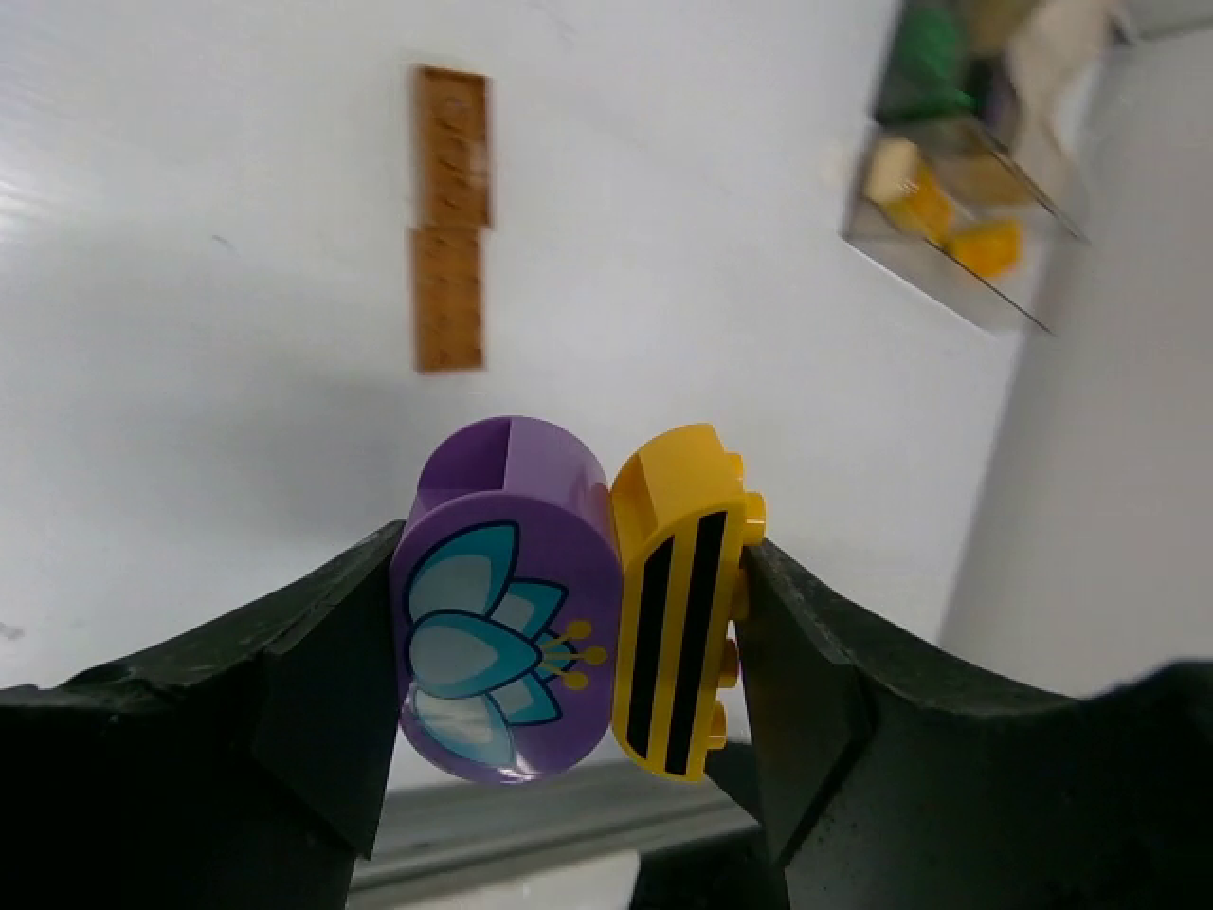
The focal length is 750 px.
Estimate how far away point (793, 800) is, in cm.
10.0
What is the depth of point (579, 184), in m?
0.37
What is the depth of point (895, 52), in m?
0.49
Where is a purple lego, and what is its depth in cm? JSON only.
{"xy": [506, 579], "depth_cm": 12.2}
